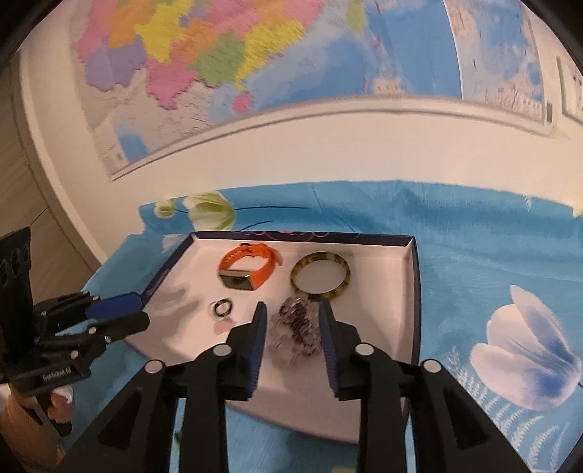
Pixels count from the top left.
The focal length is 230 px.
Input: Report the depth value at the map at x=216, y=63.
A: 23 cm
B: 51 cm
Output: A
Input: From this vantage point, how far off is pixel x=245, y=284?
A: 33 cm
B: 23 cm
Output: B
Input: which of pixel x=136, y=212 and pixel x=423, y=148 does the camera see from farther away
A: pixel x=136, y=212
B: pixel x=423, y=148
Output: A
Input: Find the depth of pixel x=371, y=66.
A: 10 cm
B: 19 cm
Output: B
Input: Estimate the camera's range to pixel x=241, y=250.
A: 60 cm
B: 129 cm
C: 279 cm
D: 28 cm
Output: D
